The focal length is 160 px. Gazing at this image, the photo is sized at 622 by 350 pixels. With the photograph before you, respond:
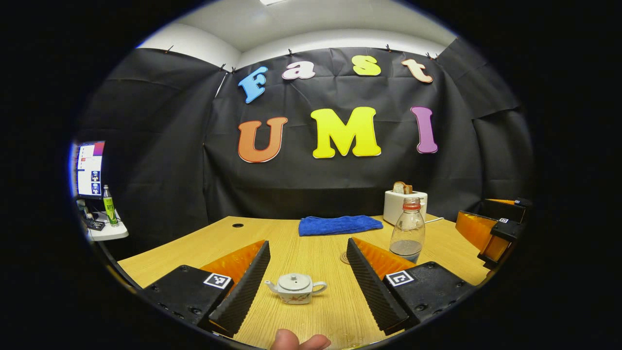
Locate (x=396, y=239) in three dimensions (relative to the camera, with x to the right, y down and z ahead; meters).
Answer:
(0.119, 0.095, 0.174)

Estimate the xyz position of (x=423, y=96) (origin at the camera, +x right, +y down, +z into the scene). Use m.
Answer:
(0.720, -0.595, 0.645)

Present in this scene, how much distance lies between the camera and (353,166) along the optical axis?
719 millimetres

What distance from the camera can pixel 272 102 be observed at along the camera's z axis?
0.830m

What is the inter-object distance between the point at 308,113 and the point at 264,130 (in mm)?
271

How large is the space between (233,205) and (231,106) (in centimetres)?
75.0

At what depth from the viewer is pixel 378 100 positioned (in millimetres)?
706

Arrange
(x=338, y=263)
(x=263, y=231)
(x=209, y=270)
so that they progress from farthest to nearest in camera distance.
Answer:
(x=263, y=231), (x=338, y=263), (x=209, y=270)

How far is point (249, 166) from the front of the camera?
0.803 metres

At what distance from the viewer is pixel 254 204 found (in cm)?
78.9

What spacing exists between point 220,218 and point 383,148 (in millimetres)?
1033

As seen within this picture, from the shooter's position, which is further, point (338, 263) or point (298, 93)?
point (298, 93)

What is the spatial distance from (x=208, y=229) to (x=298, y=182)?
0.498 metres

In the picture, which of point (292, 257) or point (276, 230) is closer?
point (292, 257)

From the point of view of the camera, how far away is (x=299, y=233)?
1.804 feet

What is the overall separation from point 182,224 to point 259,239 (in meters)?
0.558

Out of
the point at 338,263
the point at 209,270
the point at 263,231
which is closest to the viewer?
the point at 209,270

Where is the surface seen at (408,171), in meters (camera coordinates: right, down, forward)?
(0.497, -0.044, 0.661)

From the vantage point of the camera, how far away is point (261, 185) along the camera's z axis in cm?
78.0

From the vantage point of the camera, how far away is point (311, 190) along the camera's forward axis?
2.429 feet

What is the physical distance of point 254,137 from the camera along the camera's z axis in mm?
823

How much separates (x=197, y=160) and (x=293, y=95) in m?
0.742

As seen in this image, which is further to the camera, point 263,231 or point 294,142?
point 294,142
